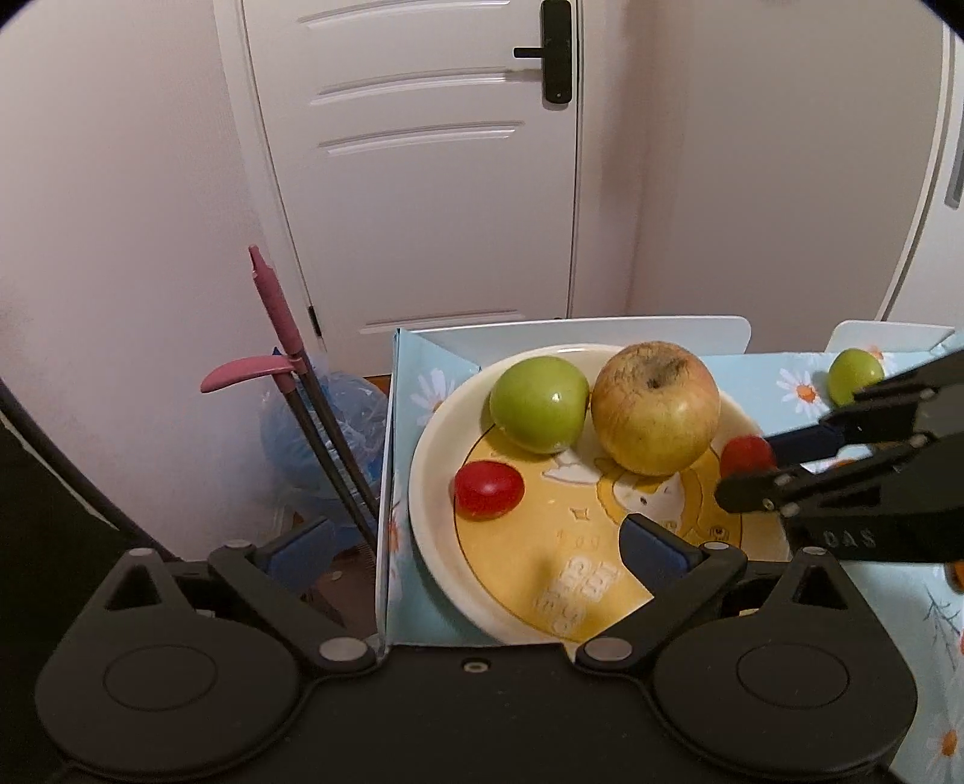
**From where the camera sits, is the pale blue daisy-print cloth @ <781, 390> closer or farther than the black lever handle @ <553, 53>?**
closer

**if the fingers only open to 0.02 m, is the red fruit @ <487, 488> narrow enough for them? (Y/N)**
N

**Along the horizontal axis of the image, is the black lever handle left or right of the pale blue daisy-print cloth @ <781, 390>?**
left

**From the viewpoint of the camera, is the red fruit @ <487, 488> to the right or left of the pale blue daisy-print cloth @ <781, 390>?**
left

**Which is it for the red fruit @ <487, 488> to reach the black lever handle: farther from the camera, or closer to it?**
farther

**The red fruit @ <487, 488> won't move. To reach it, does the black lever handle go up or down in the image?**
down

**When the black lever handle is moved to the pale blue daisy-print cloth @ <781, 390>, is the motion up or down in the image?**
down

